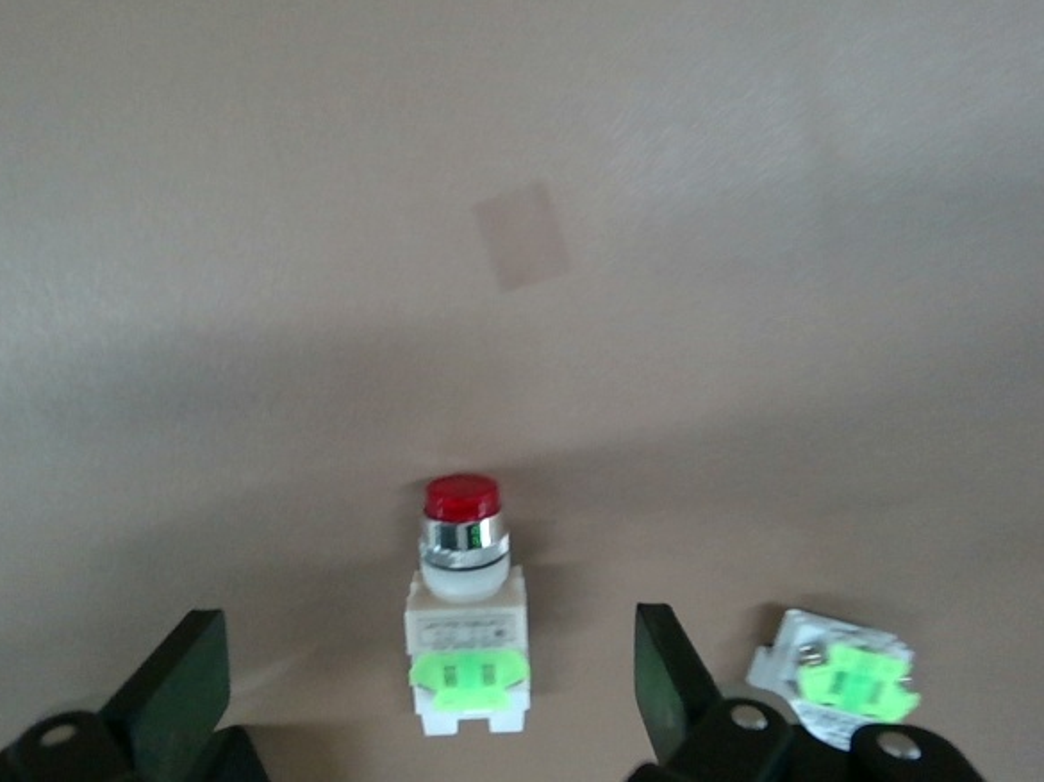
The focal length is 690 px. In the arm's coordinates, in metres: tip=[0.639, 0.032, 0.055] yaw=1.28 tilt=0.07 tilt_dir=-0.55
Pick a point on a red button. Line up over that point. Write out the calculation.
Red button: pixel (470, 615)
Where the gripper would land: (446, 549)
Error right in the picture ~ 0.006 m
Error up in the picture ~ -0.021 m
Picture right, in the arm's axes = (cos(yaw), sin(yaw)) = (cos(1.28), sin(1.28)) = (0.287, 0.958)
Picture up, in the arm's axes = (-sin(yaw), cos(yaw)) = (-0.958, 0.287)
Move = error right * picture right + error up * picture up = 0.006 * (0.287, 0.958) + (-0.021) * (-0.958, 0.287) = (0.022, 0.000) m
Target = tip + move = (0.639, 0.032) + (0.022, 0.000) = (0.661, 0.032) m
Length of the move = sqrt(0.022**2 + 0.000**2) = 0.022 m
Lined up already (within 0.02 m)? 0.022 >= 0.02, so no
